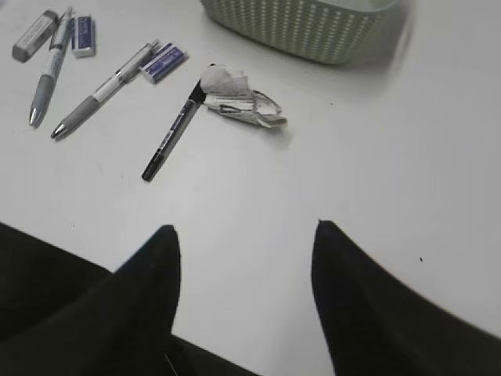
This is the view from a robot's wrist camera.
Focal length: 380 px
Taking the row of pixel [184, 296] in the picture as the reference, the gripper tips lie above it.
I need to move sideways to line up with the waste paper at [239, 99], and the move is 0.4 centimetres left.
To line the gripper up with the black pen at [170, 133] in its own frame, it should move 6.7 centimetres left and 3.9 centimetres down.
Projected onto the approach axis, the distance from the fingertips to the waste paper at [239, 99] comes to 25.5 centimetres.
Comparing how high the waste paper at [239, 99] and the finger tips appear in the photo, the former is higher.
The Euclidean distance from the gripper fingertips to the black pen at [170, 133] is 24.9 centimetres.
